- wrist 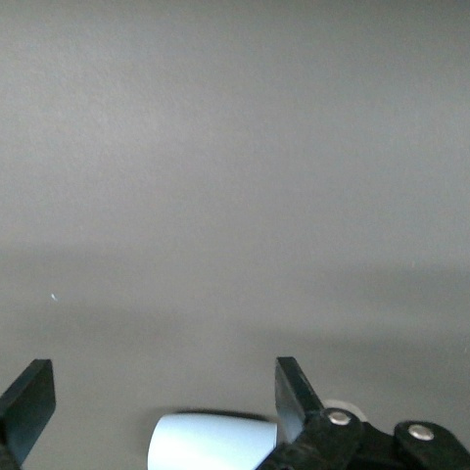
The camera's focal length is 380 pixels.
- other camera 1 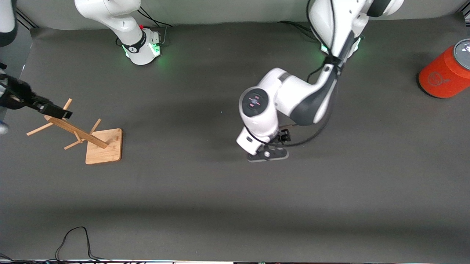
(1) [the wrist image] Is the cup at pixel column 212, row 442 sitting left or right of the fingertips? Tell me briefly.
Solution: From what I can see, right.
